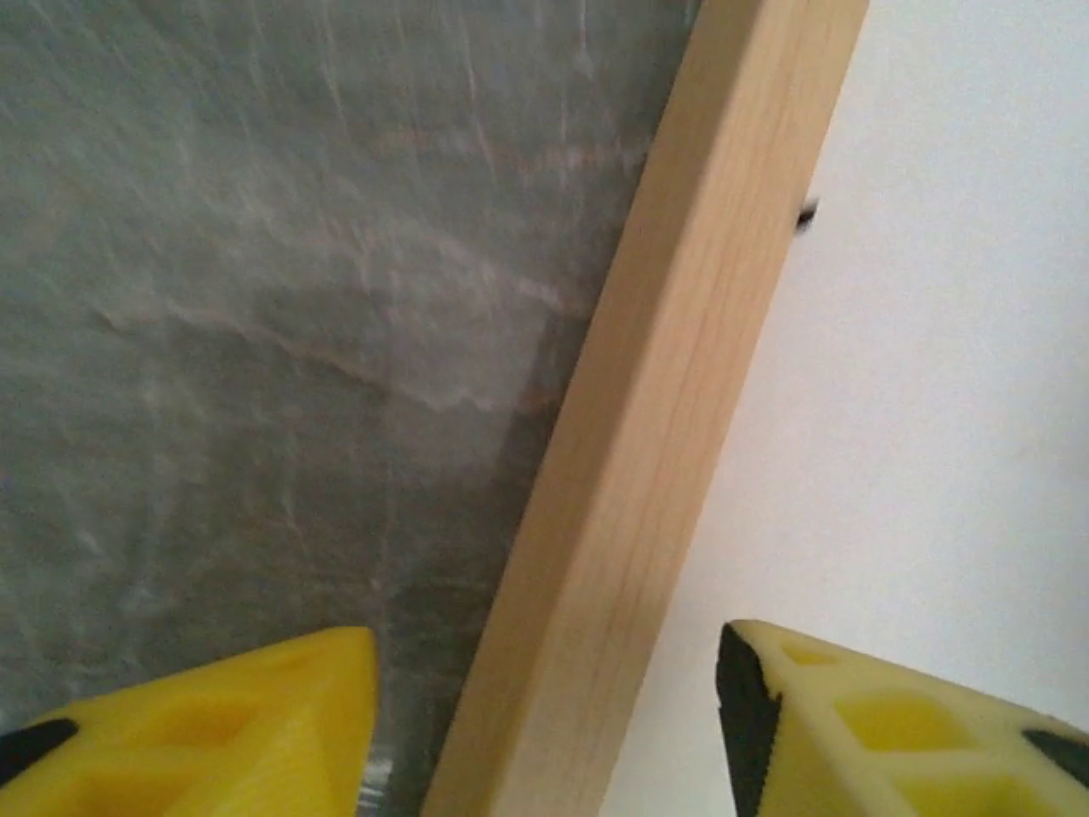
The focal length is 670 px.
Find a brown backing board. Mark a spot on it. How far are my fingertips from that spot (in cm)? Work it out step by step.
Where the fingertips would meet: pixel (544, 657), depth ~ 9.4 cm
Brown backing board: pixel (599, 552), depth ~ 9.9 cm
Forward = object depth - fingertip depth = 9.9 - 9.4 = 0.5 cm
Right of the fingertips ~ 0.8 cm
Down from the fingertips ~ -1.4 cm
Distance = sqrt(forward**2 + right**2 + down**2) = sqrt(0.5**2 + 0.8**2 + (-1.4)**2) = 1.7 cm
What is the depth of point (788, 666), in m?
0.075
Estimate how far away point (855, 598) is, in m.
0.147
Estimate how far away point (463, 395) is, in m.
0.115
